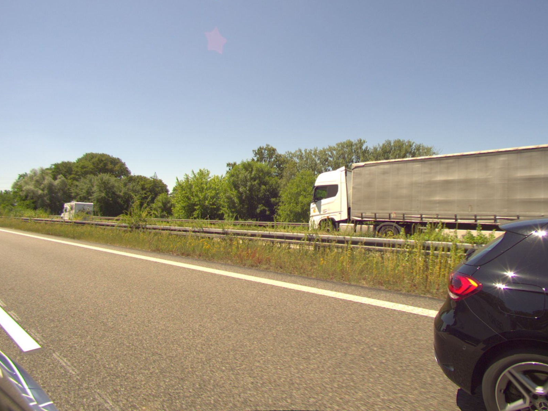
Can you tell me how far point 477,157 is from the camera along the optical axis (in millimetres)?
13601

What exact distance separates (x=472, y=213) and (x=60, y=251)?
15922mm

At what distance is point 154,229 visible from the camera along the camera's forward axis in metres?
15.1

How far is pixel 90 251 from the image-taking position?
12.6 meters

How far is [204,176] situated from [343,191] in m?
42.5

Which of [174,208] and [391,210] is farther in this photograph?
[174,208]

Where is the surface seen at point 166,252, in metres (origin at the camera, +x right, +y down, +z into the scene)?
(-3.67, 1.58, 11.91)

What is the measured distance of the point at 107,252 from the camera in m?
12.2

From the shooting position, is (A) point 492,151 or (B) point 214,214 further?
(B) point 214,214

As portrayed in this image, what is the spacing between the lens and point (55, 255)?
1189 cm

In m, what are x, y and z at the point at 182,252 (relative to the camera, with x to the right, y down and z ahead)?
(-3.05, 1.53, 11.55)

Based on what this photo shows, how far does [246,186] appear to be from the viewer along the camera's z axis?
47.9 m

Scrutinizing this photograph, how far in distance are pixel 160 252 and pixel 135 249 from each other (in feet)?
6.28

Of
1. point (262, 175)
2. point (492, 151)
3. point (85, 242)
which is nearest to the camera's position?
point (492, 151)

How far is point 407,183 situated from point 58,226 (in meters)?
22.3

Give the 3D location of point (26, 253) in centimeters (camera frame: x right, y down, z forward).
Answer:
(-856, 163, 1224)

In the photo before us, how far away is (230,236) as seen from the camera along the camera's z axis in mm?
11565

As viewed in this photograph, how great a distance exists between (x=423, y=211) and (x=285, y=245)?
8429mm

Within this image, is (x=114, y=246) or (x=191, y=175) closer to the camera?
(x=114, y=246)

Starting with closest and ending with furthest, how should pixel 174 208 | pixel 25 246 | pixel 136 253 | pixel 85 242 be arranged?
1. pixel 136 253
2. pixel 25 246
3. pixel 85 242
4. pixel 174 208

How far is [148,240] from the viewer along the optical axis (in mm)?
14447

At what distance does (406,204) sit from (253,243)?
851 cm

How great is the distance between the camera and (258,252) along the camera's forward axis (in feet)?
34.1
